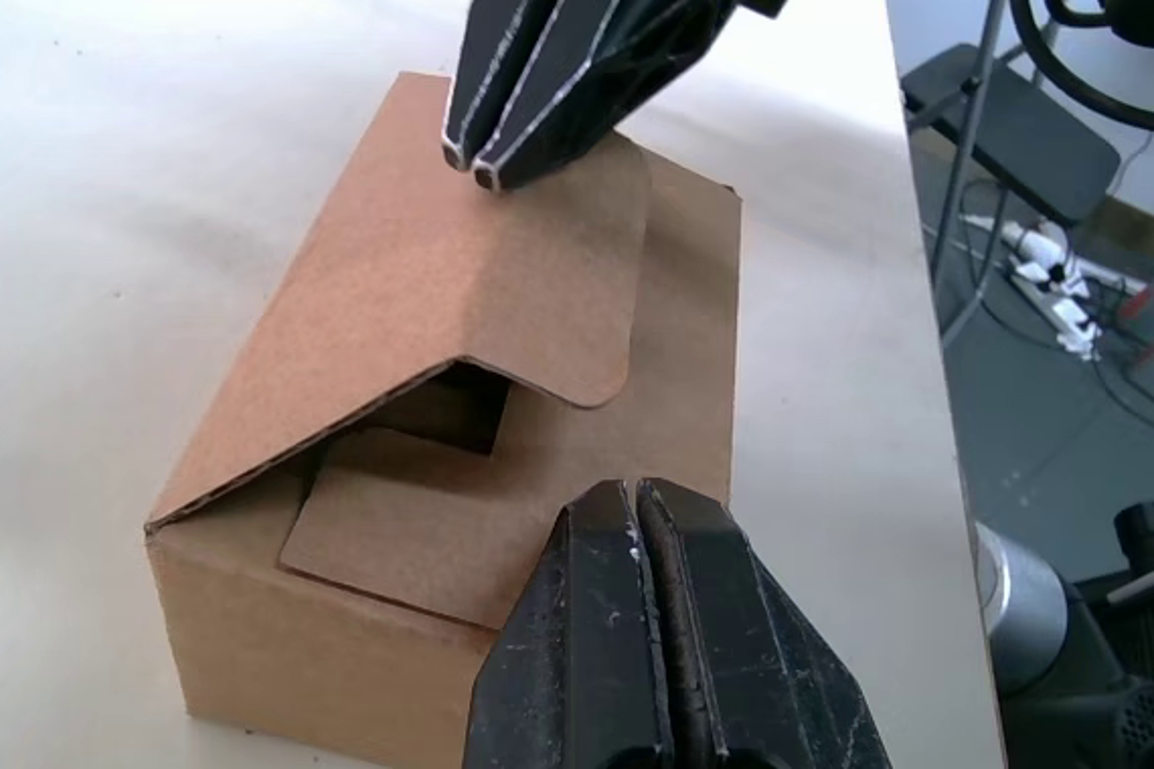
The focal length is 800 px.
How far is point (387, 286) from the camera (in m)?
0.103
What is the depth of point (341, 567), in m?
0.092
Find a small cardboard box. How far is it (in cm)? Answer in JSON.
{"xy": [466, 355], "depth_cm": 9.1}
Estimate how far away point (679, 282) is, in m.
0.142
